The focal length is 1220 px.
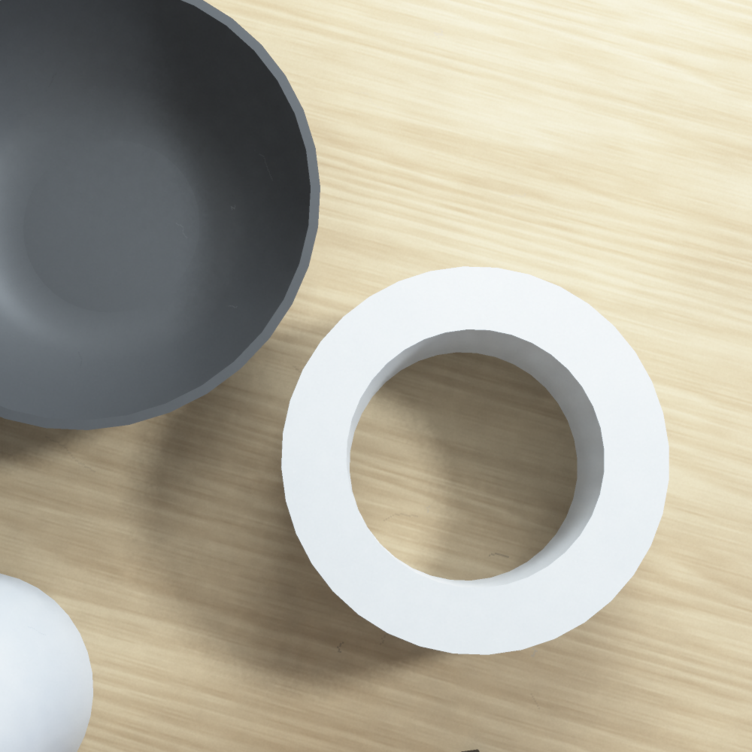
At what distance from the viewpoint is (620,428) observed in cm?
35.8

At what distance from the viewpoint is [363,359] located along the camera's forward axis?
36.1 cm

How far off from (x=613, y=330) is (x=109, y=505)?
17.4 centimetres

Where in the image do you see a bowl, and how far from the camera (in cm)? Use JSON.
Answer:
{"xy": [142, 206], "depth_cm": 41.2}

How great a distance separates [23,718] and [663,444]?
0.194 m

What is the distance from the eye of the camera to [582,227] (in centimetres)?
41.5

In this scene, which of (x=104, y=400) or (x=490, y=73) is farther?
(x=490, y=73)

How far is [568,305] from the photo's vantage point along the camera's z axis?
36.3 centimetres

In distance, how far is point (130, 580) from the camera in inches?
15.75

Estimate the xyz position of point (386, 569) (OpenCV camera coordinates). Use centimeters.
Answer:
(0.3, 5.6, 35.3)

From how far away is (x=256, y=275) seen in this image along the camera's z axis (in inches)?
15.56

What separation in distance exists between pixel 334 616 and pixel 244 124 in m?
0.164

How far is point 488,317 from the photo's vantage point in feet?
1.189

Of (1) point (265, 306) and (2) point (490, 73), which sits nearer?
(1) point (265, 306)

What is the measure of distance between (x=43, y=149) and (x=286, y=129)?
89mm

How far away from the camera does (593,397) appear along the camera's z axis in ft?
1.179

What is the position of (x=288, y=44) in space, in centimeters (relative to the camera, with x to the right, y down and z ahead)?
(-3.0, -11.5, 42.3)

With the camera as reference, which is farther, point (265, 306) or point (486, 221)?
point (486, 221)
